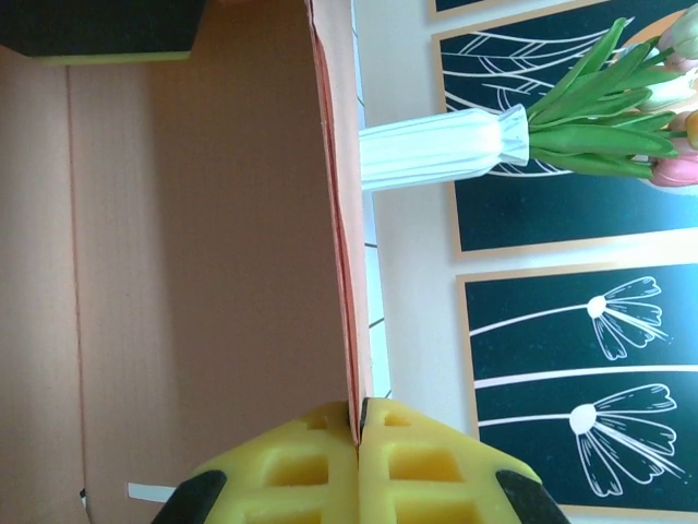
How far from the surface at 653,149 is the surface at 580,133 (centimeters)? About 5.2 cm.
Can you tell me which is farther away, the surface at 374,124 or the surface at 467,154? The surface at 374,124 is deeper.
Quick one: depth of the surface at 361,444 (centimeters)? It's about 7.0 cm away.
